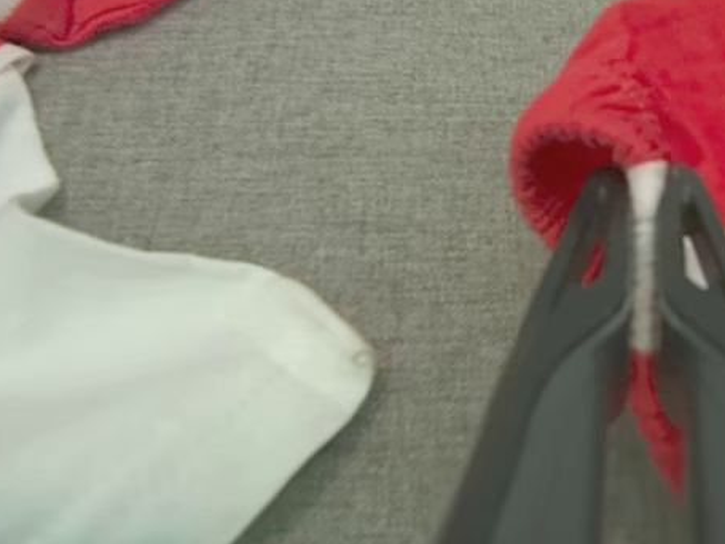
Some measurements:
[request] closer one? the gathered waistband @ (644, 198) / the point at (115, 370)
[reply] The gathered waistband @ (644, 198).
[request] How far does the point at (72, 270) lie from the point of view of this shot? Round it.
[reply] 14cm.
[request] Please tell me whether the point at (227, 332) or the point at (319, 34) is farther from the camera.
[reply] The point at (319, 34).
[request] What distance separates the point at (121, 144) from the camera? Round it.
[reply] 17cm.
[request] The gathered waistband @ (644, 198) from the point at (121, 144), distance? Round it.
[reply] 11cm.
[request] Tell me whether the point at (459, 39) is closer to the camera than the point at (391, 300).
[reply] Nope.
[request] What distance separates the point at (459, 39) from the point at (391, 300)? Round it.
[reply] 6cm.
